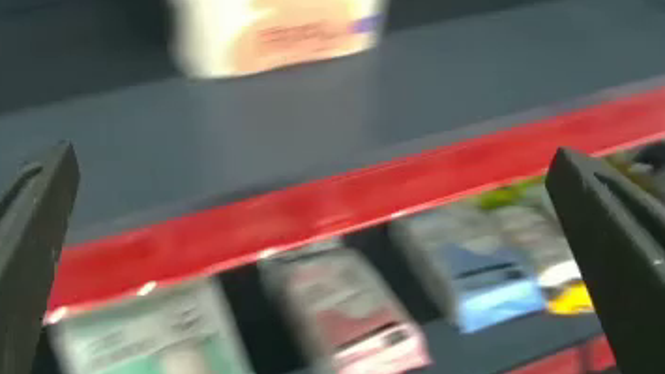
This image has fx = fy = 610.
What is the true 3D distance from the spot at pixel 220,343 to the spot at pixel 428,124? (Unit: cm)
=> 39.2 centimetres
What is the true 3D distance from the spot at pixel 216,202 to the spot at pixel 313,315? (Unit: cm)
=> 43.0 centimetres
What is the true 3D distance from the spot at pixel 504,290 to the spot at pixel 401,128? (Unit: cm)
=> 45.5 centimetres
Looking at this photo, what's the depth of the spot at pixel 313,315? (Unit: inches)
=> 30.6 inches
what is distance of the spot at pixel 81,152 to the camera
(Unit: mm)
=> 399 millimetres
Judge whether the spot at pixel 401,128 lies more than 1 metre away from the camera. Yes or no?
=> no
